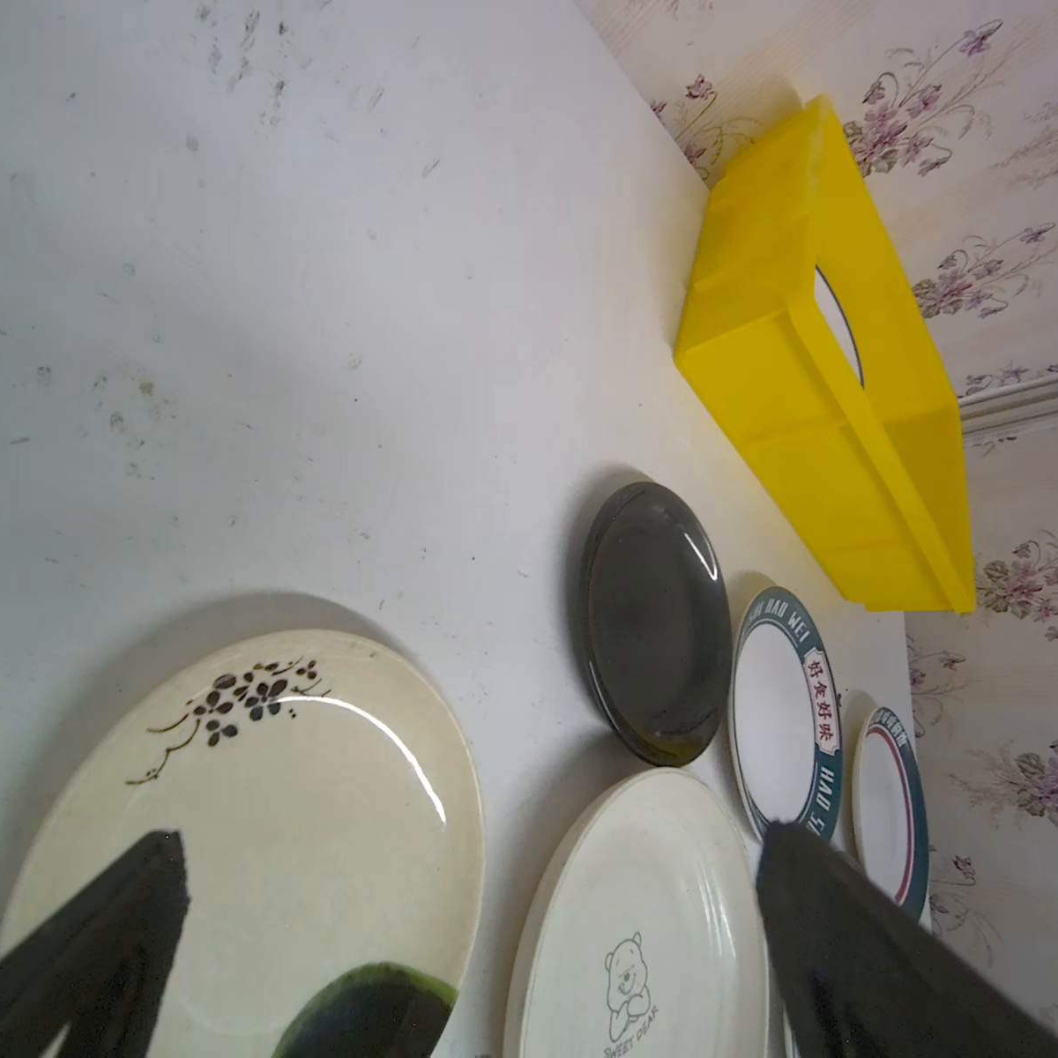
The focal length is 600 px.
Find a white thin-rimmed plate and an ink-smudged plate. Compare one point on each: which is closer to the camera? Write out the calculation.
White thin-rimmed plate: pixel (639, 967), depth ≈ 29.7 cm
Ink-smudged plate: pixel (327, 813), depth ≈ 21.0 cm
Depths: 21.0 < 29.7
Answer: ink-smudged plate
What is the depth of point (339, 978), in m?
0.202
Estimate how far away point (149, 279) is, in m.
0.202
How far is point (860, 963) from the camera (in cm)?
7.2
